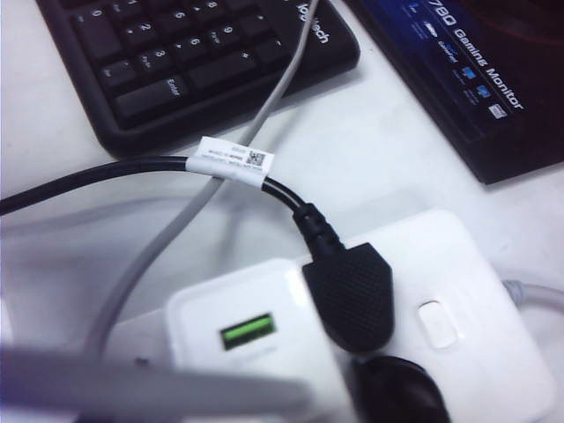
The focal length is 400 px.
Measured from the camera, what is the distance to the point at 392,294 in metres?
0.14

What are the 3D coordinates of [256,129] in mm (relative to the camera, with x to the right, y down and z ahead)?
(-17, -44, 218)

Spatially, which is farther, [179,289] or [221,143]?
[179,289]

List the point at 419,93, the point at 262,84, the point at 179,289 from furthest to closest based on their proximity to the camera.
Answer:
the point at 419,93, the point at 262,84, the point at 179,289

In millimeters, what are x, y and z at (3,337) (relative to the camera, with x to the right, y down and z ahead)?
(-122, 55, 172)

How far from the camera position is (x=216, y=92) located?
20.7 cm

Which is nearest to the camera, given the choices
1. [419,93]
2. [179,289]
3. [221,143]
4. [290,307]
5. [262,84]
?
[290,307]

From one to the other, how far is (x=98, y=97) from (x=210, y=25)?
0.07 meters

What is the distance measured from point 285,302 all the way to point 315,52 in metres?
0.17

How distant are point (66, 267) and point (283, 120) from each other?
5.24 inches

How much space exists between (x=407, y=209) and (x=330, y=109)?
73 mm

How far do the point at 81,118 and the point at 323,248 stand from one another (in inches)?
6.02

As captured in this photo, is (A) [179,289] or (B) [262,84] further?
(B) [262,84]

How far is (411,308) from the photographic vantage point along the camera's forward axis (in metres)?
0.15

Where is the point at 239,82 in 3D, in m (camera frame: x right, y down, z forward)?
(-0.025, -0.067, 0.211)

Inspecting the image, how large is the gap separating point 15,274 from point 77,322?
1.47 inches

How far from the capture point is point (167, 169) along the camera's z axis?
6.70 inches

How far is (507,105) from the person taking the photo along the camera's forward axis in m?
0.24

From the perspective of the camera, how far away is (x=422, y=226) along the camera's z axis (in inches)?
6.51

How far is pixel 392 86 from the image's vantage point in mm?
245

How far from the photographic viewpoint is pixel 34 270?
183mm

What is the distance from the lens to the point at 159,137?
0.20 m
